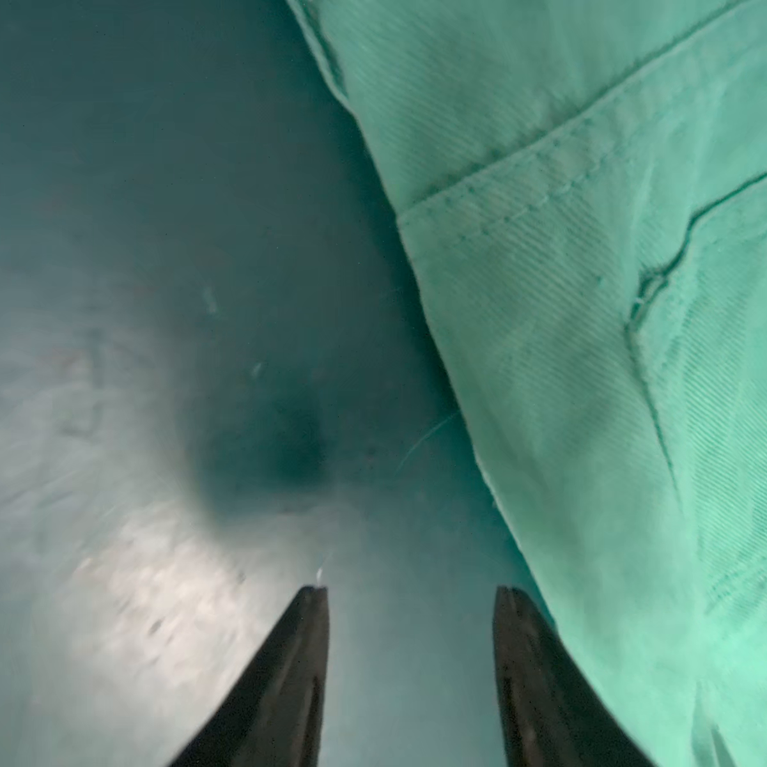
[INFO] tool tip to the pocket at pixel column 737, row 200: 5.0 inches.
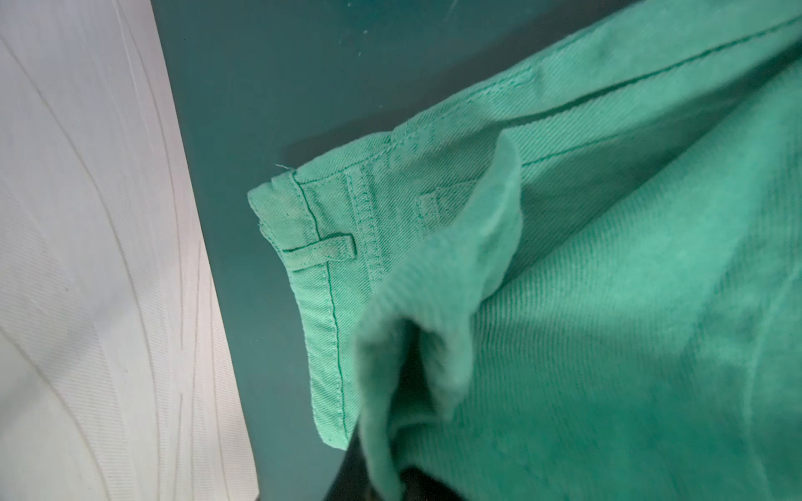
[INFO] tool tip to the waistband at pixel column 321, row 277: 3.7 inches.
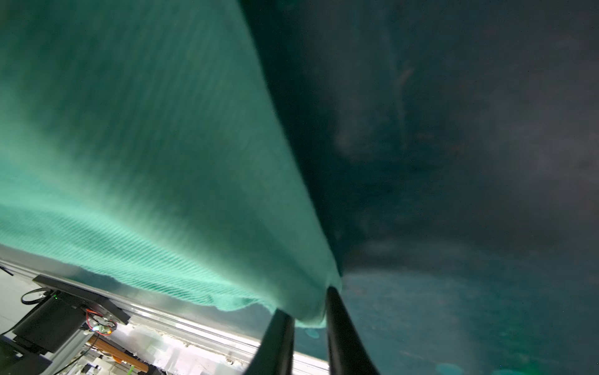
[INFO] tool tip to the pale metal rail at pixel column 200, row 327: 8.9 inches.
